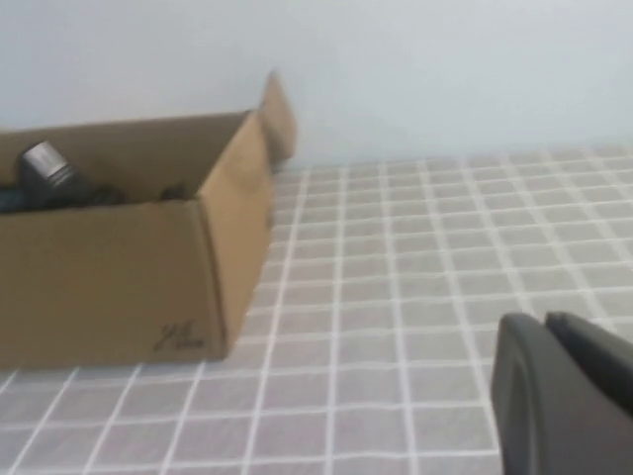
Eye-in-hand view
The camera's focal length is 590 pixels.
For this image, determine the depth of the surface at (40, 312).
Roughly 42.8 cm

What depth does the camera see the pale wall seen at (445, 68) at?
Roughly 71.0 cm

